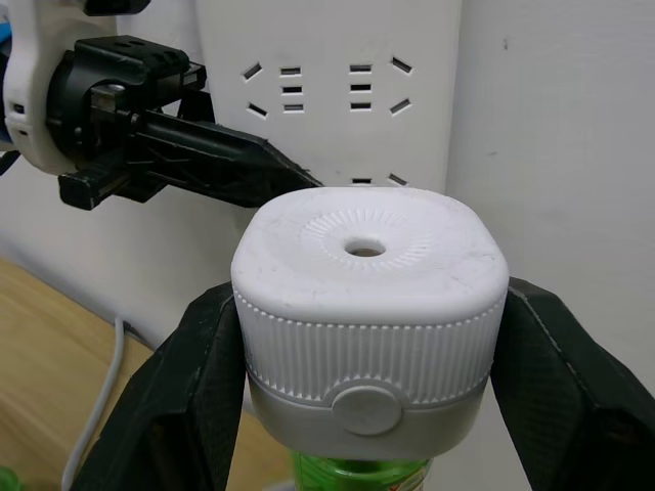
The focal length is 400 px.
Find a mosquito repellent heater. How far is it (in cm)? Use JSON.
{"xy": [368, 296], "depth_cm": 6.8}
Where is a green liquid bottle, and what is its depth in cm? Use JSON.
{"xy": [358, 473], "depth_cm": 9.3}
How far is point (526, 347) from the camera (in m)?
0.075
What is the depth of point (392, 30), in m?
0.128
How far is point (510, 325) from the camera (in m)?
0.083
